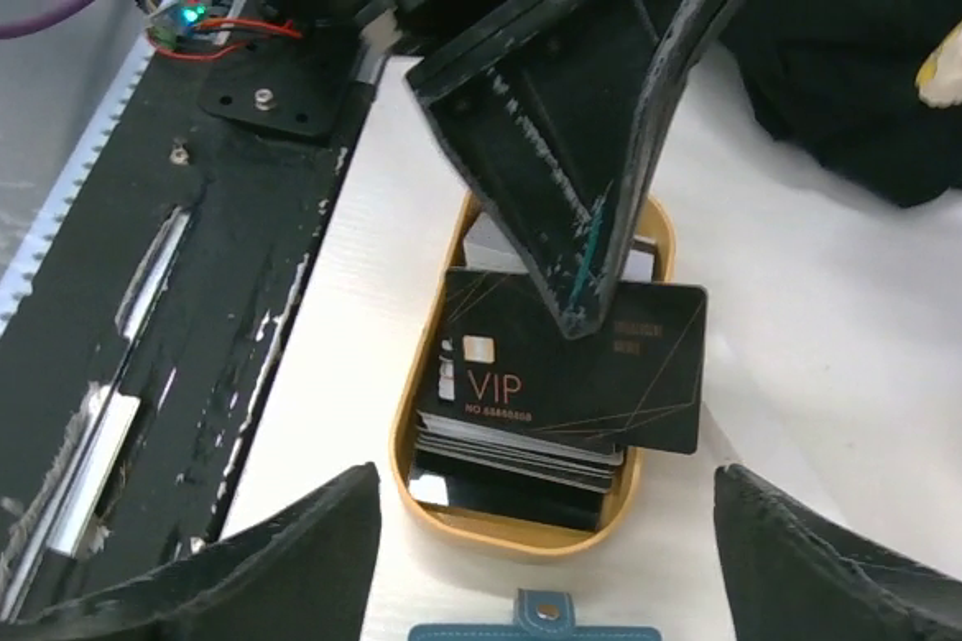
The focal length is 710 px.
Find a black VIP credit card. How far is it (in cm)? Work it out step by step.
Pixel: (605, 385)
Edge pixels: (455, 352), (701, 370)
Apparent size = √((701 - 455)² + (370 - 352)²) = 247 px
Real size ≈ 8.0 cm
Depth = focal length · real size / apparent size = 710 · 8.0 / 247 = 23.0 cm
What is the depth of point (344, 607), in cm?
12.2
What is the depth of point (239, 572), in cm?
8.7
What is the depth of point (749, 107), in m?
0.437
